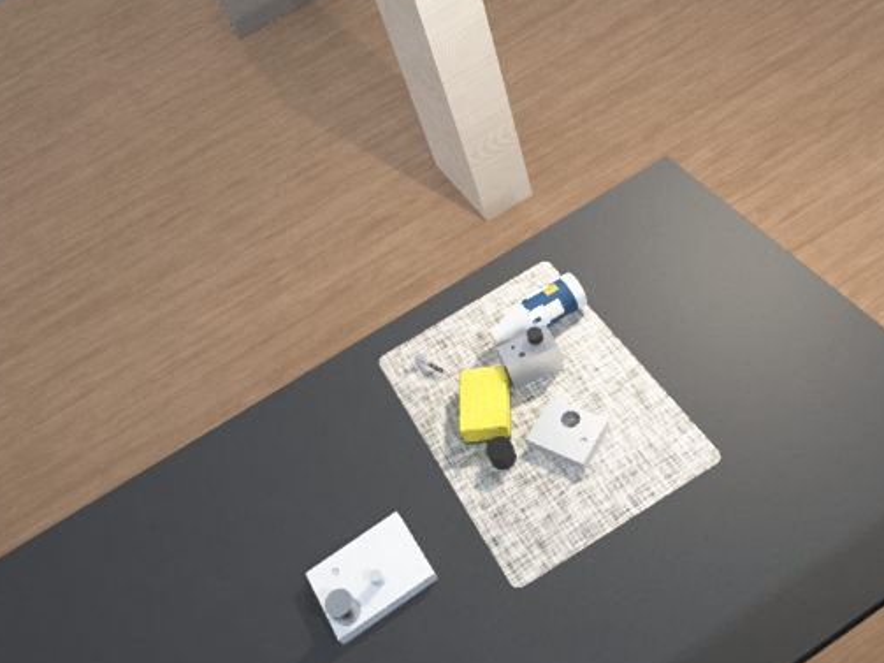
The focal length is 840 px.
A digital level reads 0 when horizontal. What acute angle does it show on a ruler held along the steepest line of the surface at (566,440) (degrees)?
0 deg.
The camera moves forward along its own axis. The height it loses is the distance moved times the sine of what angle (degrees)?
50 deg.
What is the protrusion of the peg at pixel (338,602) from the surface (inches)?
1.3 in.
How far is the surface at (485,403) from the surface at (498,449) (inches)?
2.8 in.
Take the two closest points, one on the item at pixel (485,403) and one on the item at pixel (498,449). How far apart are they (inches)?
0.3 in.
